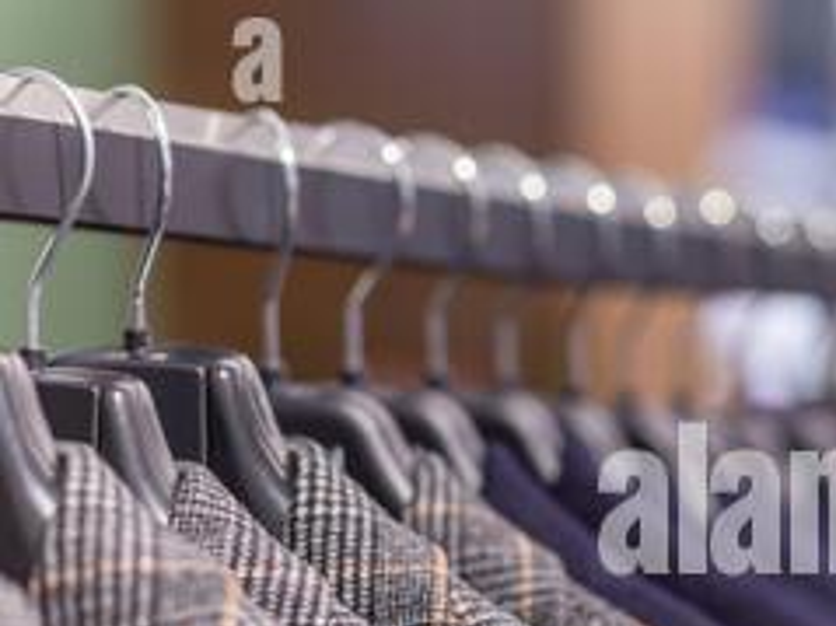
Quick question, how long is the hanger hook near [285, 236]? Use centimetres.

10.3 centimetres.

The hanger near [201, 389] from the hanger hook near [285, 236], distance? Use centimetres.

Around 22.5 centimetres.

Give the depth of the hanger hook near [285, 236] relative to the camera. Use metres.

Estimated at 1.813 metres.

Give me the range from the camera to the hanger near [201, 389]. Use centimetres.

I'd say 159.9 centimetres.

